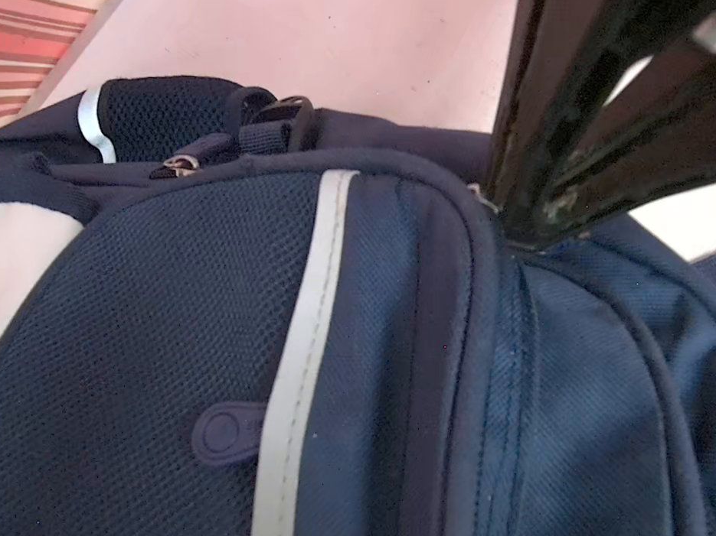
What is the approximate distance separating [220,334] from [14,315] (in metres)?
0.070

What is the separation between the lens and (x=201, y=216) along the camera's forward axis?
160 mm

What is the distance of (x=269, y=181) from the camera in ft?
0.511

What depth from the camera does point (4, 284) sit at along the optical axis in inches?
7.31

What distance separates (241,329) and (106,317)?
0.046 metres

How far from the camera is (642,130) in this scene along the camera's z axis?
0.107 metres

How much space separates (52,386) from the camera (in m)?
0.146

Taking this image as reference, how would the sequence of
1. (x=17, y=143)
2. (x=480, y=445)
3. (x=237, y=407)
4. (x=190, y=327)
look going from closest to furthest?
(x=480, y=445), (x=237, y=407), (x=190, y=327), (x=17, y=143)

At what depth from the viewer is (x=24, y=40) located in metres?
0.386

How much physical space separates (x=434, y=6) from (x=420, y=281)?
0.729 feet

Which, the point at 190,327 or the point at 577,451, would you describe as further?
the point at 190,327

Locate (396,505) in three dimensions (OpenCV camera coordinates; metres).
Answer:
(0.008, 0.046, 0.101)

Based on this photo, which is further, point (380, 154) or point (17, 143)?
point (17, 143)

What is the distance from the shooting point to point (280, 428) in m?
0.112

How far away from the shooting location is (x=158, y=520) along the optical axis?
0.115m

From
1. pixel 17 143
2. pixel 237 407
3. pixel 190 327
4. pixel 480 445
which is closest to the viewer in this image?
pixel 480 445

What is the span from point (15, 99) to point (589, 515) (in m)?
0.436

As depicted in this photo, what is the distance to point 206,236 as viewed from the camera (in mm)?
155

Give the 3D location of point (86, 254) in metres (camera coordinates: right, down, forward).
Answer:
(-0.080, -0.002, 0.168)

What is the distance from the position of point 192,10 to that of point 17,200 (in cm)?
19.8

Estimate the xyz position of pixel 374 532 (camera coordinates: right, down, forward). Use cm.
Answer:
(0.4, 5.0, 10.0)

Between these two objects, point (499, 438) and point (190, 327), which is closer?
point (499, 438)

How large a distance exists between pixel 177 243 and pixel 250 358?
0.159 ft
